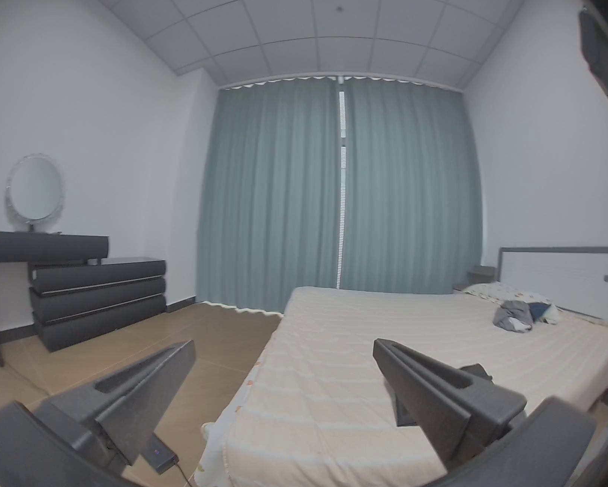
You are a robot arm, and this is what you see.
farther from camera (the surface at (138, 248) vs the surface at (211, 122))	The surface at (211, 122).
est. distance the surface at (266, 98) to the surface at (198, 385)	2.9 metres.
measured depth of the surface at (198, 385)	0.8 metres.
the surface at (266, 98) camera depth	2.1 metres.
